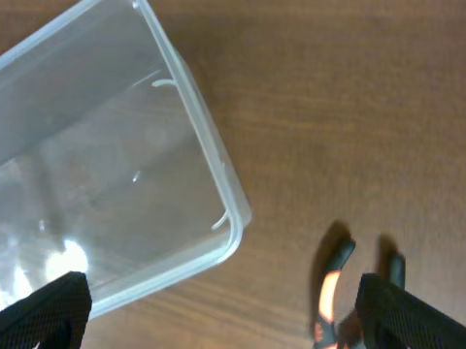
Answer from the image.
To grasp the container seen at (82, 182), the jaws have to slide left.
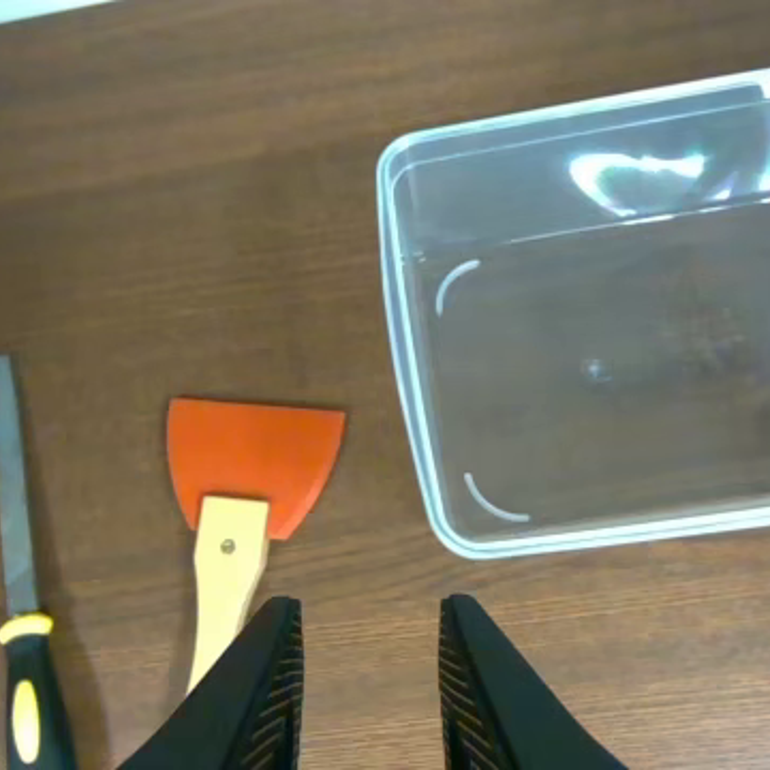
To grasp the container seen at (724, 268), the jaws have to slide right.
